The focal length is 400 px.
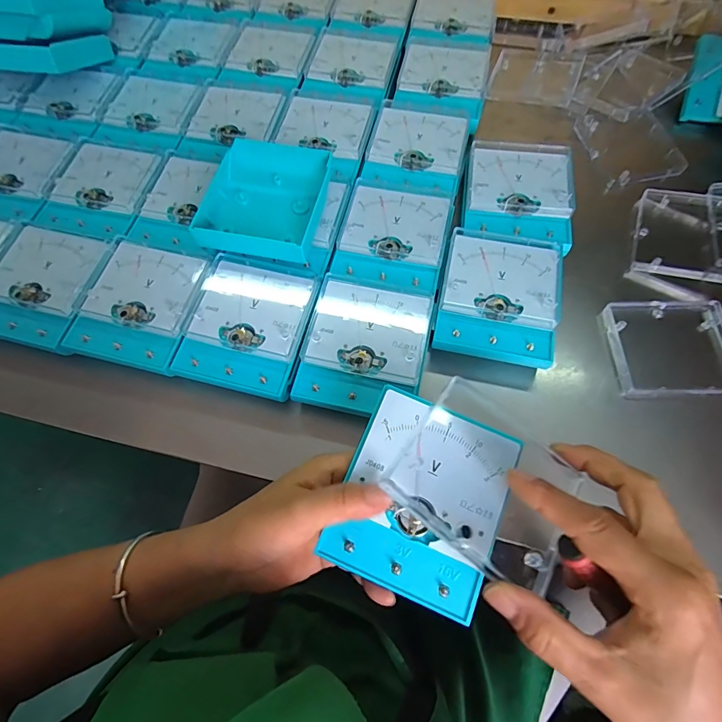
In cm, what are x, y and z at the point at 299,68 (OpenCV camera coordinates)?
(-7.2, -34.4, 46.7)

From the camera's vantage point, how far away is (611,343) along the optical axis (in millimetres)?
353

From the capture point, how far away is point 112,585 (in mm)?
244

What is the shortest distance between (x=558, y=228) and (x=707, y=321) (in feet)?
0.513

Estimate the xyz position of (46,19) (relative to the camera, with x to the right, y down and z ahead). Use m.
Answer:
(-0.322, -0.350, 0.408)

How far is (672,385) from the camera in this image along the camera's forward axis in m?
0.337

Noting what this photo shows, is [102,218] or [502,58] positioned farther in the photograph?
[502,58]

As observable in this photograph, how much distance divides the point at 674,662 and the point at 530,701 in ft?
1.263

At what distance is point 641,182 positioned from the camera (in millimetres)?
430

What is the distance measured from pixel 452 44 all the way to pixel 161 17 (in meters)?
0.371

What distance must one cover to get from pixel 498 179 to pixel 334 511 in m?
0.346

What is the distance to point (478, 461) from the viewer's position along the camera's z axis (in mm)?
252

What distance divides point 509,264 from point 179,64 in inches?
18.14

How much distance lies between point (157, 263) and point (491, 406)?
327 mm

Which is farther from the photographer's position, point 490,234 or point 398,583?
point 490,234

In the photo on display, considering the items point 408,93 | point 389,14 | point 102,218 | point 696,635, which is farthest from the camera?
point 389,14

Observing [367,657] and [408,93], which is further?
[408,93]

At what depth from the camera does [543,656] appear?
0.176 meters

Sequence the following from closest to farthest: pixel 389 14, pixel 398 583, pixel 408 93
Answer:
pixel 398 583, pixel 408 93, pixel 389 14

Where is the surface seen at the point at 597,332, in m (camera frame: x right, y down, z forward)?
(0.217, -0.026, 0.365)

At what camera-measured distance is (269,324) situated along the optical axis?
341 millimetres

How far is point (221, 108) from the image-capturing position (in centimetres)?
44.7

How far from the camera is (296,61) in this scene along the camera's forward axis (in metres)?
0.472
